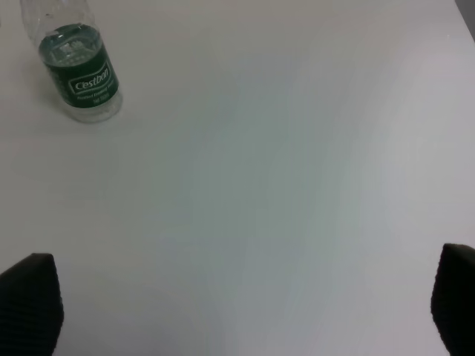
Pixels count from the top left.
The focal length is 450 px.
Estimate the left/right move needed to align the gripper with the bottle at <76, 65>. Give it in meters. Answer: For the bottle at <76, 65>: 0.135 meters left.
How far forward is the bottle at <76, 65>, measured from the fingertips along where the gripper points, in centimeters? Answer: Around 28.3 centimeters forward.
